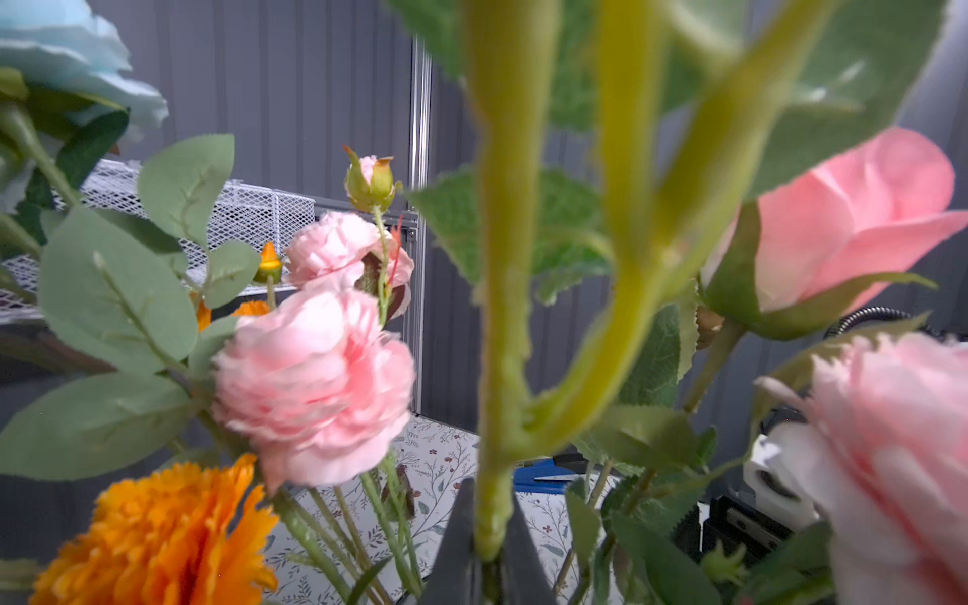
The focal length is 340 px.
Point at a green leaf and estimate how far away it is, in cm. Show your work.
Pixel: (183, 177)
Endpoints: (165, 231), (197, 136)
Span in pixels = sqrt((197 - 165)**2 + (231 - 136)**2) = 100 px
Physical span ~ 3.8 cm
Distance = focal length * physical span / span in pixels = 340 * 3.8 / 100 = 12.9 cm
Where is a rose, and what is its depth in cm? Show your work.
Pixel: (314, 376)
Endpoints: (266, 314), (368, 469)
Span in pixels = sqrt((368 - 266)**2 + (469 - 314)**2) = 186 px
Physical span ~ 6.3 cm
Distance = focal length * physical span / span in pixels = 340 * 6.3 / 186 = 11.5 cm
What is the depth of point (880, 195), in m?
0.088
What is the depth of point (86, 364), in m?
0.101
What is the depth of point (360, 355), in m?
0.129
